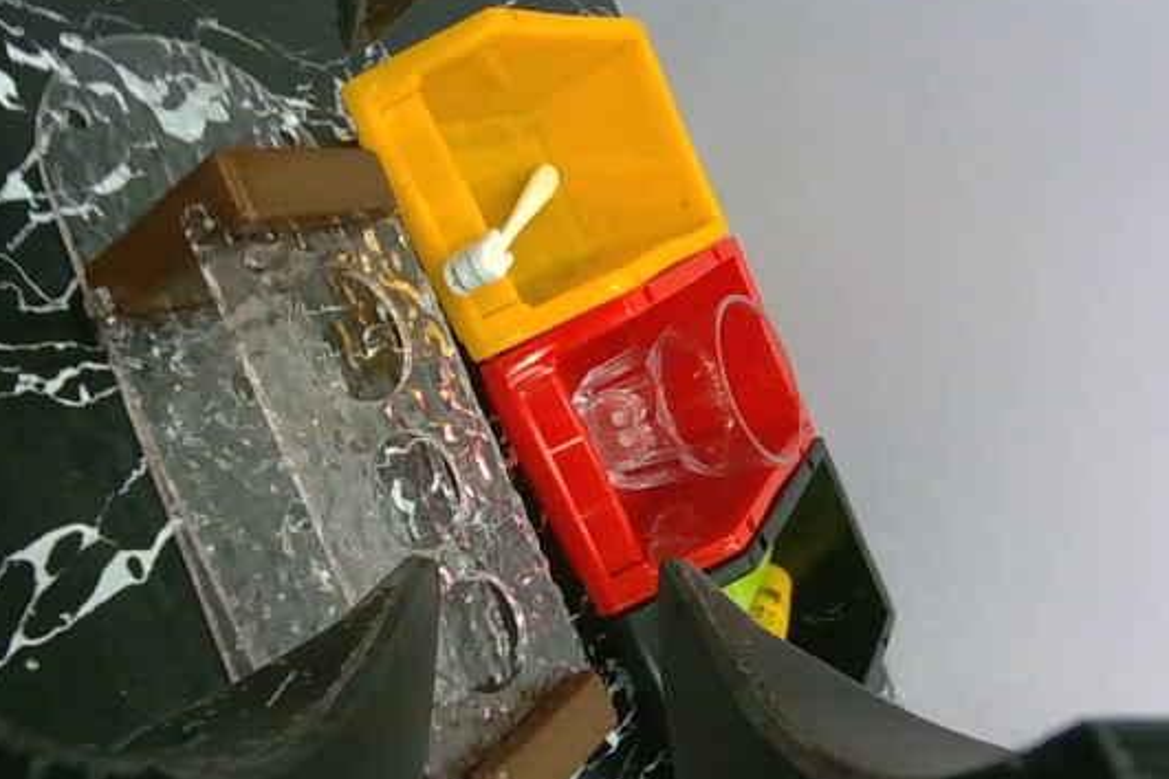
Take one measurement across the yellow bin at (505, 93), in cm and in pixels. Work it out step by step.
Physical span ≈ 12.1 cm
Opposite edges: (468, 18), (609, 299)
Span in pixels = sqrt((609 - 468)^2 + (299 - 18)^2) = 314 px
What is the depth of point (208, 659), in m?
0.258
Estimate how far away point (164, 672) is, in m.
0.247
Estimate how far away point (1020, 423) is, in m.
0.580
